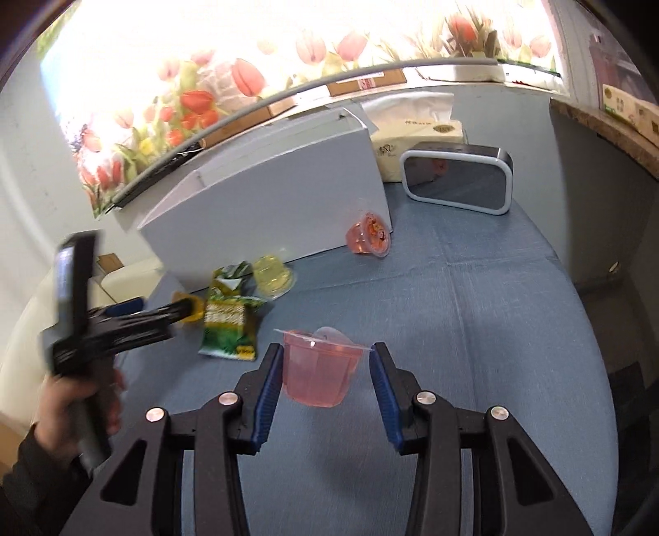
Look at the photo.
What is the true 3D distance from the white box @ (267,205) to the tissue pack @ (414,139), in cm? 21.1 cm
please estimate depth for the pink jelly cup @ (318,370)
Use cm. 10.9 cm
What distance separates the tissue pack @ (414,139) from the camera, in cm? 27.9 cm
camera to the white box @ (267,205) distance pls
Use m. 0.237 m
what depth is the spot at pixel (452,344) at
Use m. 0.161 m
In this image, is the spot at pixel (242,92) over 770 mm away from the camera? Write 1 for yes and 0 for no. 0
